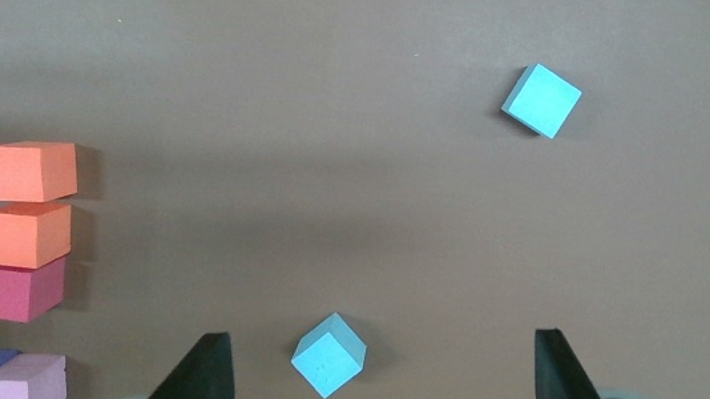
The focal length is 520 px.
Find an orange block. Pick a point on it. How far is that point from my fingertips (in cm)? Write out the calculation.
Where the fingertips would meet: at (385, 335), depth ≈ 16.4 cm
Orange block: at (31, 172), depth ≈ 56.6 cm
Forward = object depth - fingertip depth = 56.6 - 16.4 = 40.2 cm
Right of the fingertips ≈ -42.0 cm
Down from the fingertips ≈ -3.3 cm
Distance = √(forward² + right² + down²) = √(40.2² + (-42.0)² + (-3.3)²) = 58.2 cm
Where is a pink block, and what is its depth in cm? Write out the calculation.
Pixel: (24, 293)
Edge pixels: (28, 270), (28, 321)
Size in the image = 321 - 270 = 51 px
True size ≈ 6.1 cm
Depth = focal length × true size / size in the image = 520 × 6.1 / 51 = 62.2 cm
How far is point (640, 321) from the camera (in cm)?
64.7
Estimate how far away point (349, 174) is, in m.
0.630
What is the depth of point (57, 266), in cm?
63.0
